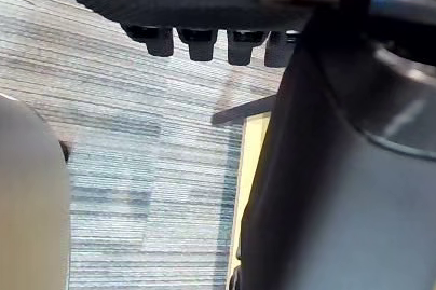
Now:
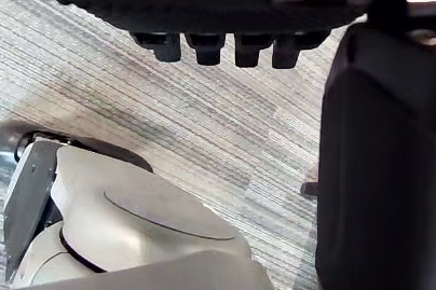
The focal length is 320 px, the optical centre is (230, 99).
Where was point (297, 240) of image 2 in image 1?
[219, 166]
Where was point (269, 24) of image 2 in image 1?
on the gripper
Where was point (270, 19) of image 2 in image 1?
on the gripper
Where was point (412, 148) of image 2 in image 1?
on the gripper
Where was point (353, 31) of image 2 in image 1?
on the gripper
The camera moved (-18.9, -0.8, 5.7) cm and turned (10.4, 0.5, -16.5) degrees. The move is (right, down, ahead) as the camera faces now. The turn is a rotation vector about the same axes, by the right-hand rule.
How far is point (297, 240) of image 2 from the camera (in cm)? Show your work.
In image 1: (219, 166)
Lens distortion: small
Corrected for the turn = (219, 166) rotated by (-10.4, -0.5, 16.5) degrees = (187, 222)
Disparity in x = 187 - 297 = -110 px
Pixels from centre = 187 - 230 = -43 px
Depth = (focal length * move right - pixels from centre * move ahead) / disparity = (320 * (-18.9) - (-43) * 5.7) / (-110) = (-6048 - (-245.1)) / (-110) = -5802.9 / (-110) = 52.8 cm
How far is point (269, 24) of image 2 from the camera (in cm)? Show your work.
In image 1: it moves with the camera, so can't triangulate
Depth by eye: about 6.4 cm
